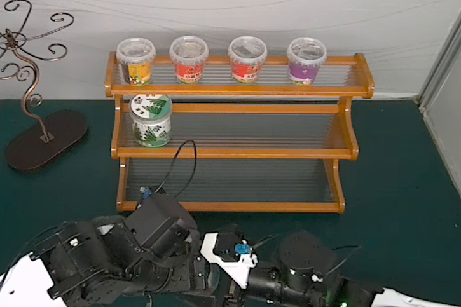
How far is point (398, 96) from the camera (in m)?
1.283
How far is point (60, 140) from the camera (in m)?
1.136
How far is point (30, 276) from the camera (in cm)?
45.6
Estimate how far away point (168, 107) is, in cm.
91.1
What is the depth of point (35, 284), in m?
0.449
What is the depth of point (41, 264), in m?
0.464
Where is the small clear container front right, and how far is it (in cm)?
(306, 54), 84.2 cm
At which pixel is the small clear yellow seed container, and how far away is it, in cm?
(136, 54), 82.8 cm
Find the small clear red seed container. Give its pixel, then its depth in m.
(189, 54), 0.837 m
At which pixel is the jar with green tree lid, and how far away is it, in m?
(151, 112), 0.894 m
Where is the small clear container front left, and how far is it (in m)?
(247, 54), 0.839 m
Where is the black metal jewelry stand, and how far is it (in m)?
(58, 130), 1.156 m
